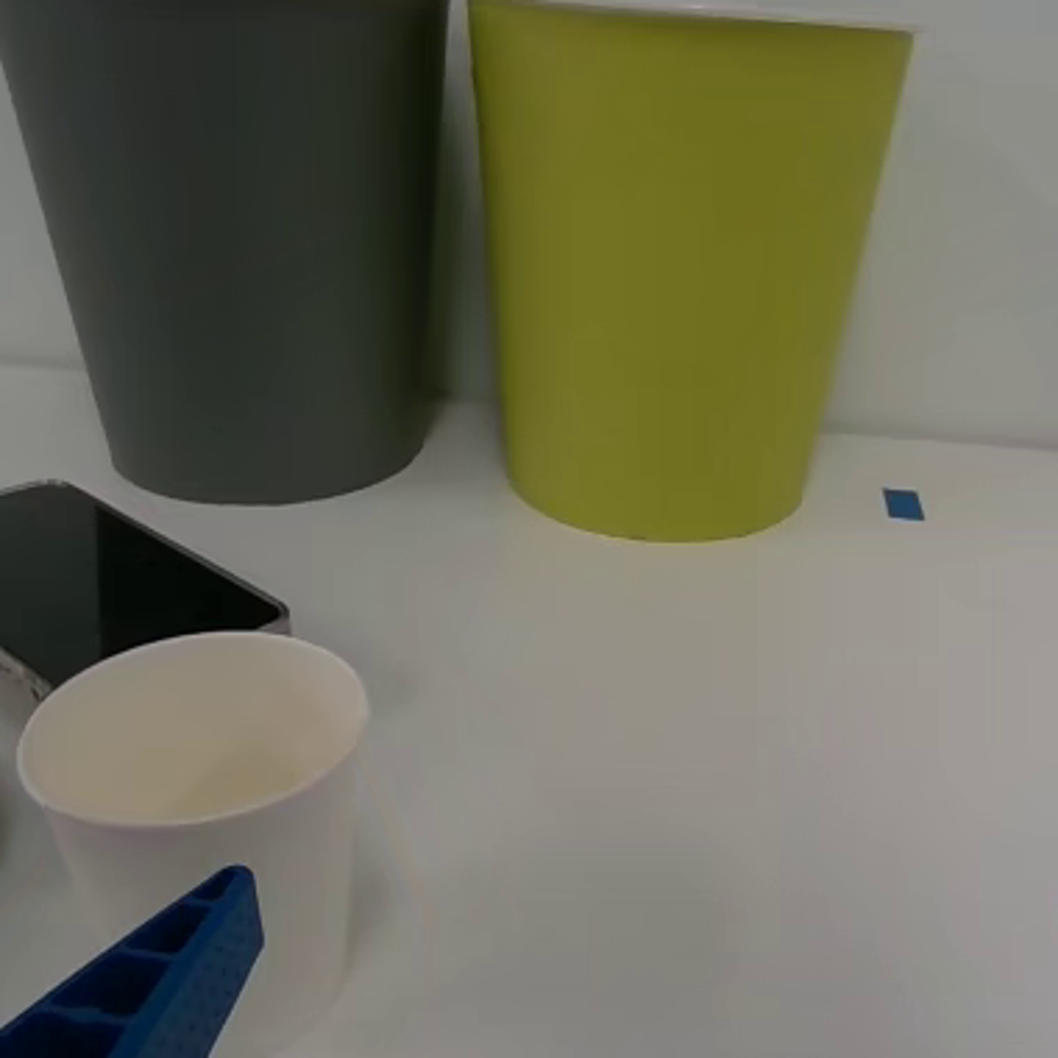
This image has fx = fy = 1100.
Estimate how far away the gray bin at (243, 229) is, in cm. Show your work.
Actual size: about 16.4 cm
Opposite edges: (52, 229), (431, 247)
Size in pixels = sqrt((431 - 52)^2 + (247 - 229)^2) = 379 px
Distance from the camera = focal length * actual size / size in pixels = 1100 * 16.4 / 379 = 47.6 cm
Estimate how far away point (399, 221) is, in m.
0.500
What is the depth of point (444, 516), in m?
0.528
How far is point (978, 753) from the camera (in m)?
0.392
